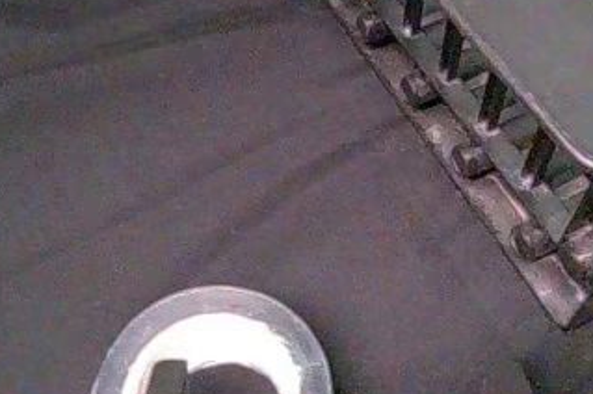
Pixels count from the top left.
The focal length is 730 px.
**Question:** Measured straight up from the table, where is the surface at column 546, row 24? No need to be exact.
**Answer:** Its height is 86mm.

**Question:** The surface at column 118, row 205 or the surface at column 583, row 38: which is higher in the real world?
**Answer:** It's the surface at column 583, row 38.

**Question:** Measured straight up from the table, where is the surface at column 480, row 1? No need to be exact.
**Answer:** Its height is 87mm.

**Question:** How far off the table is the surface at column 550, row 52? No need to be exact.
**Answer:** Its height is 87mm.

